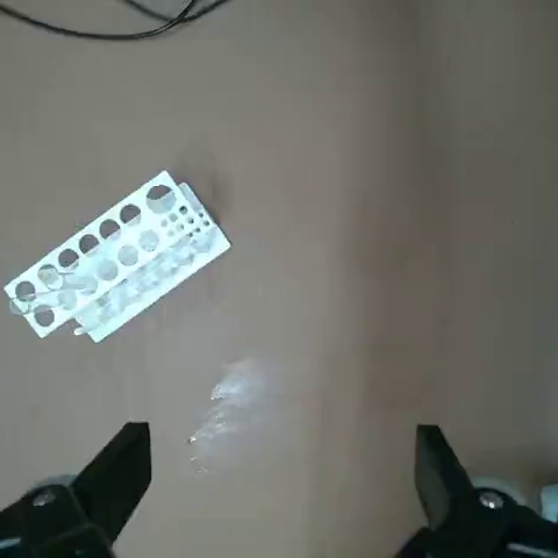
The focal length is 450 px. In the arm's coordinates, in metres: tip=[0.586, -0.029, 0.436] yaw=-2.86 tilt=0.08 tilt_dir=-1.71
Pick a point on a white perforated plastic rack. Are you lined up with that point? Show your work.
White perforated plastic rack: pixel (159, 235)
Where the gripper would land: (298, 305)
Gap right in the image: about -0.149 m
Gap up in the image: about 0.087 m
Image right, in the arm's axes = (cos(yaw), sin(yaw)) = (cos(-2.86), sin(-2.86)) = (-0.961, -0.278)
Image up, in the arm's axes = (-sin(yaw), cos(yaw)) = (0.278, -0.961)
Move = gap right * image right + gap up * image up = -0.149 * (-0.961, -0.278) + 0.087 * (0.278, -0.961) = (0.167, -0.042) m
Goal = tip + move = (0.586, -0.029) + (0.167, -0.042) = (0.753, -0.071) m
Distance to move = sqrt(0.167^2 + (-0.042)^2) = 0.172 m
Lined up (within 0.02 m)? 0.172 >= 0.02, so no
